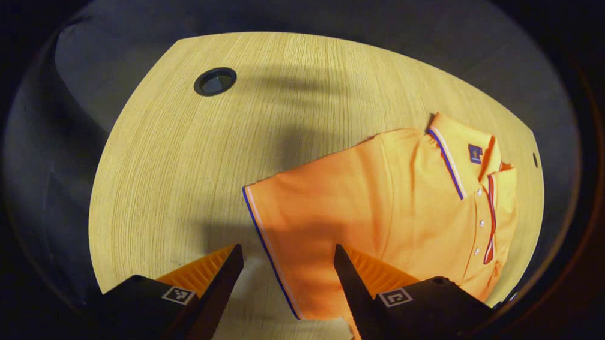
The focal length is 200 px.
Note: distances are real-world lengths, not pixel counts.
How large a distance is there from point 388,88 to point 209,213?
268 millimetres

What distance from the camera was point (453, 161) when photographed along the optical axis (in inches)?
7.37

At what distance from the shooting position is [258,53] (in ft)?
0.726

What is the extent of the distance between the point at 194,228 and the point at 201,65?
0.243m

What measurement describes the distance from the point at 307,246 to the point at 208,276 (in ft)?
0.282

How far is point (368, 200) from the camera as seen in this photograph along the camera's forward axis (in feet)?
0.548

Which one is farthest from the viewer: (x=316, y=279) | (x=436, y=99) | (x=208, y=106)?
(x=436, y=99)

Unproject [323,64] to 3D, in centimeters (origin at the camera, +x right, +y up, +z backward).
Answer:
(3.1, 16.1, -22.3)

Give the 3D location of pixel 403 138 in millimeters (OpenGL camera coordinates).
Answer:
(115, 40, -193)

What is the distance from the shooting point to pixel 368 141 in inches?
7.32

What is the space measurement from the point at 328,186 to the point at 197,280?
0.133 meters

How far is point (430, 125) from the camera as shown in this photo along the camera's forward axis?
8.12 inches

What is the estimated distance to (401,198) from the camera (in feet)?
0.559

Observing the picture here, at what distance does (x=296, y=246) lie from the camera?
0.488ft

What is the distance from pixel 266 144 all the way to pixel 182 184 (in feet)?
0.302

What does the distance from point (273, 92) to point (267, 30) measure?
19.0 centimetres

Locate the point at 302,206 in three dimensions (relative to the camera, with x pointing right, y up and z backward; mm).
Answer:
(0, -35, -161)

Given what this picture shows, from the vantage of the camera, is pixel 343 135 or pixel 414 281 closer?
pixel 414 281

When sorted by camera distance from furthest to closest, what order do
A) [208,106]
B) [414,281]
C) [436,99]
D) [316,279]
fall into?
[436,99] > [208,106] > [316,279] > [414,281]

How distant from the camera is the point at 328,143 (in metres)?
0.183

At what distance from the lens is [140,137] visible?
0.540 feet

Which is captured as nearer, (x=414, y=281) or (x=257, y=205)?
(x=414, y=281)
